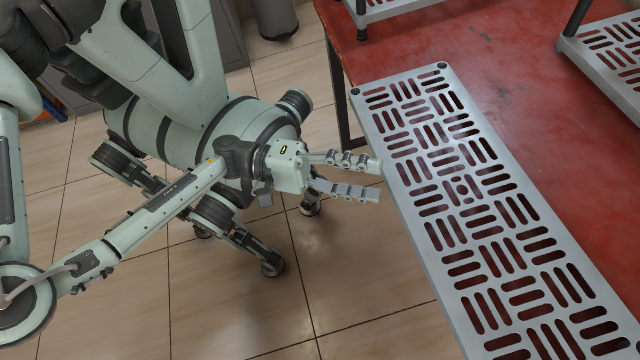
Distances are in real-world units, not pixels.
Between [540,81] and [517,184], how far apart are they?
0.864 feet

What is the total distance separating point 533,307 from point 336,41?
2.130ft

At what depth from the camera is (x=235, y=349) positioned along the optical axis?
119.7 centimetres

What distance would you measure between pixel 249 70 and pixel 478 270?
5.781 ft

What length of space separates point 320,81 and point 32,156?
1556mm

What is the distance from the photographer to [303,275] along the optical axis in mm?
1300

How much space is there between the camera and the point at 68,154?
5.921 feet

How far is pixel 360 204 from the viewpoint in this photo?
1.42 metres

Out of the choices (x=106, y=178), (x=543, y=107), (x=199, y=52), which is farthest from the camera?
(x=106, y=178)

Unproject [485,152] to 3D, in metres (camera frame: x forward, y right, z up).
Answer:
(0.572, 0.270, 0.045)

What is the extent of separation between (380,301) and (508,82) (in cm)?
82.7

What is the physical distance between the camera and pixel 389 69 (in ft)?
2.43

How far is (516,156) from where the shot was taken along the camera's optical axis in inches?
23.22

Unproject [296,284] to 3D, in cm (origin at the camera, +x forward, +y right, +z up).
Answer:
(128.6, -8.6, -38.3)

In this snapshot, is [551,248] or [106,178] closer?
[551,248]

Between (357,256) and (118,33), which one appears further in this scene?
(357,256)

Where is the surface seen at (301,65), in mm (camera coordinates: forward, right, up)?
(1919, -101, 627)

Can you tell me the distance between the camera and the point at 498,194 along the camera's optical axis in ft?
1.74

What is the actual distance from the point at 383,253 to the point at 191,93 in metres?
0.88

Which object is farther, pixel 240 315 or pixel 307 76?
pixel 307 76

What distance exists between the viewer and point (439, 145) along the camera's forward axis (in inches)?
23.26

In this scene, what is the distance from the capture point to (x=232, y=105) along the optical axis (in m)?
0.85

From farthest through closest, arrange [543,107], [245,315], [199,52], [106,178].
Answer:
[106,178]
[245,315]
[199,52]
[543,107]
